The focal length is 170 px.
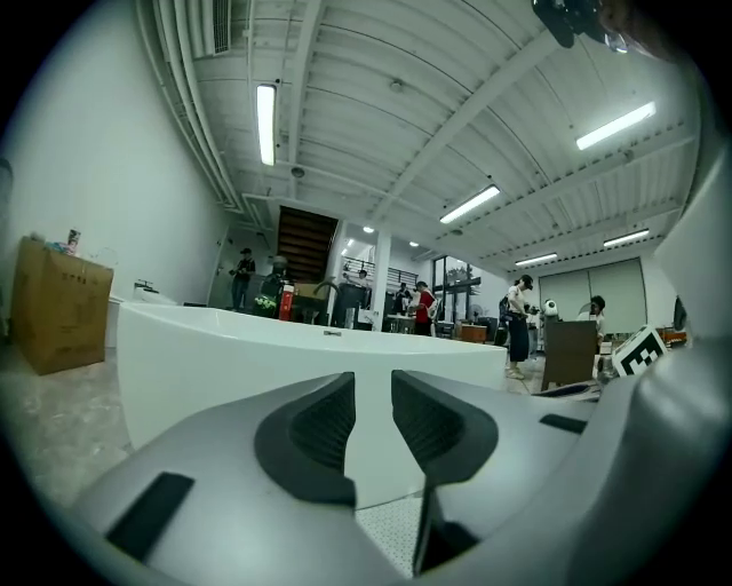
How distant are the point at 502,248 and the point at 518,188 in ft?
7.740

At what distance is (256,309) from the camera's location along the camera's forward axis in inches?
79.74

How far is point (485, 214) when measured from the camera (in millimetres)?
2874

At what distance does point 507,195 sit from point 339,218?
3150mm

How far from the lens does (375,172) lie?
7.908ft

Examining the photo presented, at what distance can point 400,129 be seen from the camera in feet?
5.384

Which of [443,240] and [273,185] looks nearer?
[273,185]

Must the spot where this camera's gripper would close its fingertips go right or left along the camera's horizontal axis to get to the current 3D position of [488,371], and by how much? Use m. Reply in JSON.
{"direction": "right", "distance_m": 0.482}

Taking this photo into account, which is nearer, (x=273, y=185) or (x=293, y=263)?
(x=273, y=185)

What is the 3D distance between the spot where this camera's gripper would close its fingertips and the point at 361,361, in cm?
31.7

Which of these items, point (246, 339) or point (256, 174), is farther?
point (256, 174)

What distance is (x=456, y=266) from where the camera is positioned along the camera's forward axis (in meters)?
5.184

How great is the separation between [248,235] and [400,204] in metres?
3.656

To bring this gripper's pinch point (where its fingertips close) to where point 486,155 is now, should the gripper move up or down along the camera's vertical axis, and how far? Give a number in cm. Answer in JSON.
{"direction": "up", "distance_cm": 184.6}

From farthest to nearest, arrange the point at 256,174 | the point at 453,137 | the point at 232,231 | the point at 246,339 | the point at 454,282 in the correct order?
the point at 454,282
the point at 232,231
the point at 256,174
the point at 453,137
the point at 246,339

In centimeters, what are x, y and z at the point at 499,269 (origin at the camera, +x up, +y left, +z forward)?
(65.4, -406.2, 469.9)

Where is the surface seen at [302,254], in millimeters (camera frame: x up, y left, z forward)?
(907, 1719, 4183)

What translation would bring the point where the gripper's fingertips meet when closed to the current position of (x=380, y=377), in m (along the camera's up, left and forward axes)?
(-0.169, -0.018, 0.305)

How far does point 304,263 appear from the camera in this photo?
436.1 centimetres

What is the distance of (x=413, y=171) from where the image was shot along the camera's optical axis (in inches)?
83.13

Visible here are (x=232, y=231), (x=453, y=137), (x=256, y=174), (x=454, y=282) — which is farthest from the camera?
(x=454, y=282)

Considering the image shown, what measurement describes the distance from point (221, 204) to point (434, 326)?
189.51 inches

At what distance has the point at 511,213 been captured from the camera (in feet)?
7.957

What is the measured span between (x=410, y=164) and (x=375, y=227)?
155.2cm

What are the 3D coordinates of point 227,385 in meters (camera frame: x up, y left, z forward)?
(-0.205, 0.308, 0.282)

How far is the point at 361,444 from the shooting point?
0.374 metres

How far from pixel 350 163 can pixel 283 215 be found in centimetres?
193.3
